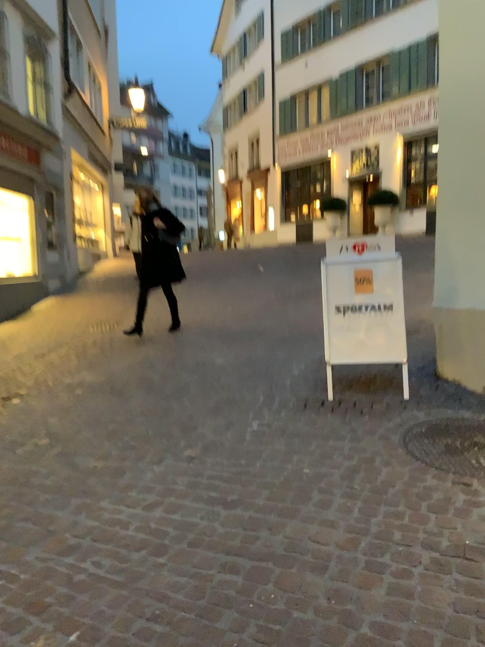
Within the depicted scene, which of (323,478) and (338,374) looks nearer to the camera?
(323,478)

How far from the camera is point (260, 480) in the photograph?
8.52 feet

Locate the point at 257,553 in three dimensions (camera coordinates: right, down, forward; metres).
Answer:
(0.06, 0.90, 2.03)

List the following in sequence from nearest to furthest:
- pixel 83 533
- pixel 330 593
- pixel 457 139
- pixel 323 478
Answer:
1. pixel 330 593
2. pixel 83 533
3. pixel 323 478
4. pixel 457 139

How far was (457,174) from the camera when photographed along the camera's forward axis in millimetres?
3697

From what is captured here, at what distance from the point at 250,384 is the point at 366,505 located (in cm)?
187

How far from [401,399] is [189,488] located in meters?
1.63

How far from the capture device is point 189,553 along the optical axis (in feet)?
6.77

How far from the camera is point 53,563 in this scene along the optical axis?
82.0 inches

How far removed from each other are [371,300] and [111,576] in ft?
7.98

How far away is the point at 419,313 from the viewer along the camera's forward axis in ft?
12.9

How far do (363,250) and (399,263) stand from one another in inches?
10.3

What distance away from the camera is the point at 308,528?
2158 mm

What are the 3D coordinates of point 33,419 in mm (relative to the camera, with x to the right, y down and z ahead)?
(-1443, 713, 3709)

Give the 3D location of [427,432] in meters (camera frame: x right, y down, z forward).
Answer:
(1.04, 0.65, 3.00)

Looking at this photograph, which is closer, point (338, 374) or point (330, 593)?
point (330, 593)

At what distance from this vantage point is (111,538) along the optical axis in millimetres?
2209

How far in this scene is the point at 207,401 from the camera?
3.78 m

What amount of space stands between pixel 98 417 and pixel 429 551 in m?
2.38

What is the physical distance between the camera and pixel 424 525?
6.97ft

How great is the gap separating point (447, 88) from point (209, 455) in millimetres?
2870

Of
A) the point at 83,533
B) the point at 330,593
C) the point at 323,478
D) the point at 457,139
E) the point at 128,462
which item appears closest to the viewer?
the point at 330,593
